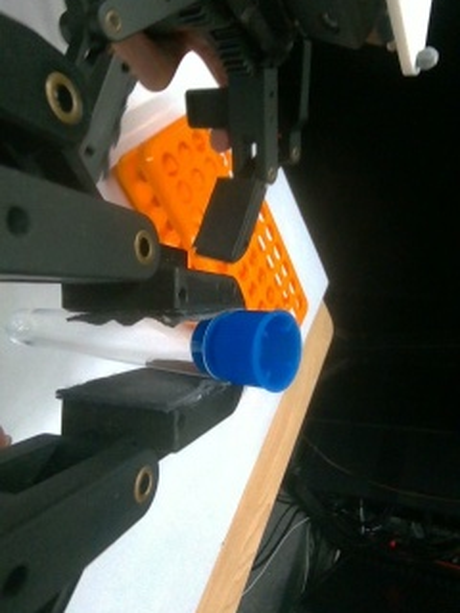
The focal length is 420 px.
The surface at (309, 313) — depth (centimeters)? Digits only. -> 58.2
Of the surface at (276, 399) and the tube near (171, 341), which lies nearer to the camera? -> tube near (171, 341)
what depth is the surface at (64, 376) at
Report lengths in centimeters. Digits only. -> 27.6
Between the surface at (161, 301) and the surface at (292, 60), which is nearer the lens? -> surface at (161, 301)
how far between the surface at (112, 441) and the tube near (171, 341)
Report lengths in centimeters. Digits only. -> 2.0
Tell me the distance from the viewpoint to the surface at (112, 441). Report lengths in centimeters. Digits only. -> 7.3
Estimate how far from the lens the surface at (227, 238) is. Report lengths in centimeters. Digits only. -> 18.7
